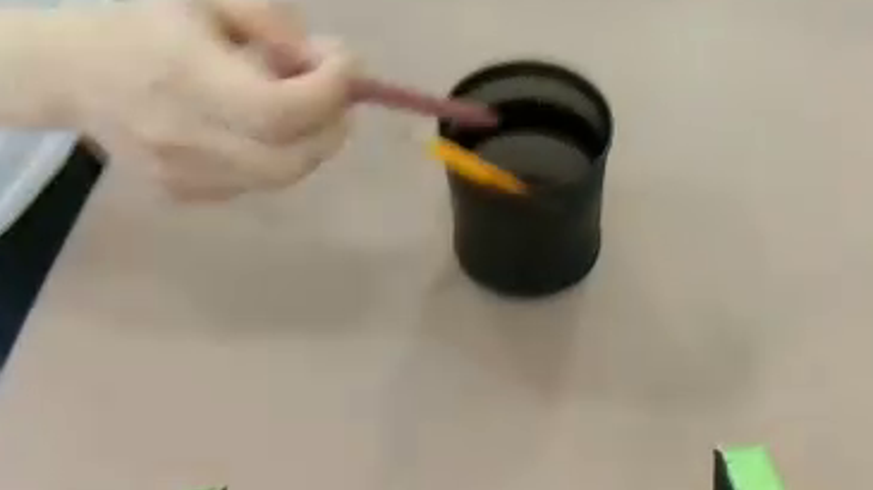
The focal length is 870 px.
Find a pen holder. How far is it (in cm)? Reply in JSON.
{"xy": [524, 245], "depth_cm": 41.8}
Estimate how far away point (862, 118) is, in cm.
51.4
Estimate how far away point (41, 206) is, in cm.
67.9
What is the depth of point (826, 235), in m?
0.470
